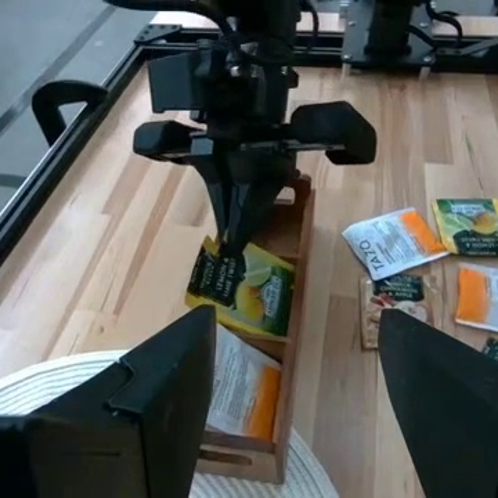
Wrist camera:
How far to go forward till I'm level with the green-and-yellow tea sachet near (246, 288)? ~0.21 m
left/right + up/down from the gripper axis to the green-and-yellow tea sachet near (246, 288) left 0.03 m, then down 0.09 m
